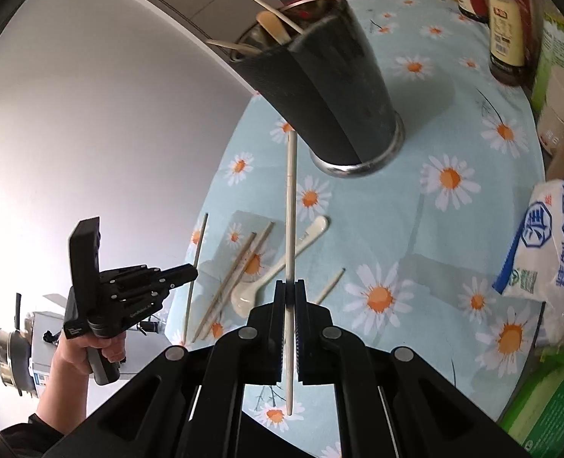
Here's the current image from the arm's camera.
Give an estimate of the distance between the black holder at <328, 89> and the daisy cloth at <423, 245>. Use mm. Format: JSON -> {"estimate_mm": 150}
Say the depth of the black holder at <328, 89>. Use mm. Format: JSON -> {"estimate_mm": 141}
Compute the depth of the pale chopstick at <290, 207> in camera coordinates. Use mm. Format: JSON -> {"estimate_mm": 120}
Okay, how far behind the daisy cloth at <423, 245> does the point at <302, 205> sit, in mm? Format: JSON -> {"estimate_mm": 87}
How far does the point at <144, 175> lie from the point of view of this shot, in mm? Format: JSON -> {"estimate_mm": 1197}
